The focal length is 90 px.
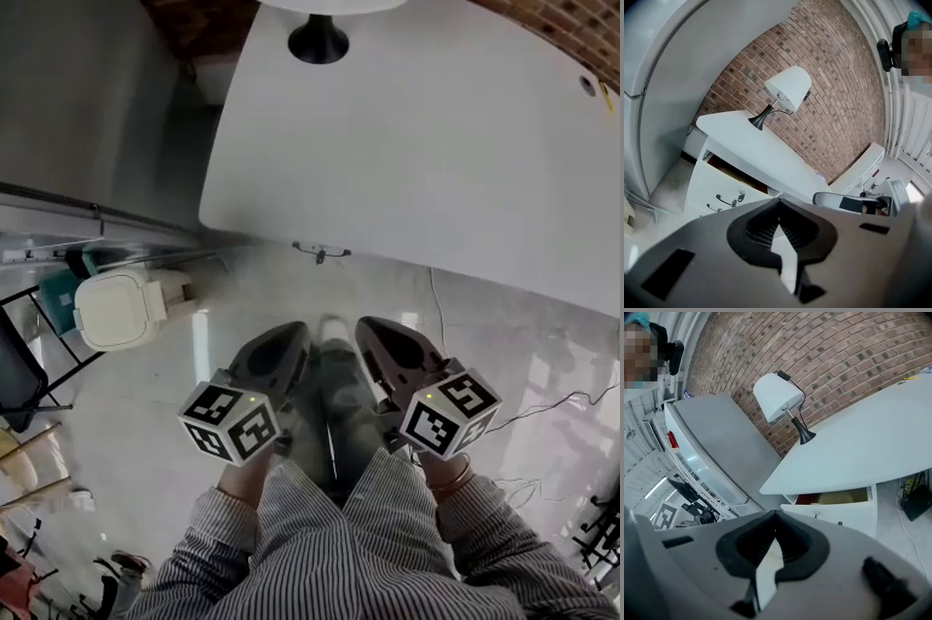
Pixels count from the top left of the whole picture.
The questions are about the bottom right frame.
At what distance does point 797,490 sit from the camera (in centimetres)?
22.6

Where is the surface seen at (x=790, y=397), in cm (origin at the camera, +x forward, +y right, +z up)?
(31.6, 5.3, 27.0)

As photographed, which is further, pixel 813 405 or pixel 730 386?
pixel 730 386

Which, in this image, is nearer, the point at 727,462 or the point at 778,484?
the point at 778,484

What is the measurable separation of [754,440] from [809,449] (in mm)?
529

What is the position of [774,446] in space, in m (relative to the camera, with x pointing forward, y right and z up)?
(0.963, -0.039, 0.208)

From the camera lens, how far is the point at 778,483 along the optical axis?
1.047ft

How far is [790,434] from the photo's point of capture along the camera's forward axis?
81.0 cm

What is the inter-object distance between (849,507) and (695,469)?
38.77 inches

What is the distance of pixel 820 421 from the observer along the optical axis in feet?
2.091

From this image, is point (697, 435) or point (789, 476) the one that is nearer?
point (789, 476)

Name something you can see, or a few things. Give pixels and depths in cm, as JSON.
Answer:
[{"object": "white lamp", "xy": [777, 396], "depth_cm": 32.7}]

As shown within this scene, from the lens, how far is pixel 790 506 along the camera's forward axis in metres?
0.330

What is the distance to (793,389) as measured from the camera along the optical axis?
323 mm

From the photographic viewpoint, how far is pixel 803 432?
1.492 ft

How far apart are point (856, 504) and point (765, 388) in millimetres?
519

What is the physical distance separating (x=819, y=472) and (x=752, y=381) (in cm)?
90.1

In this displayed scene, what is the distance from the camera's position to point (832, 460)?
0.226 metres
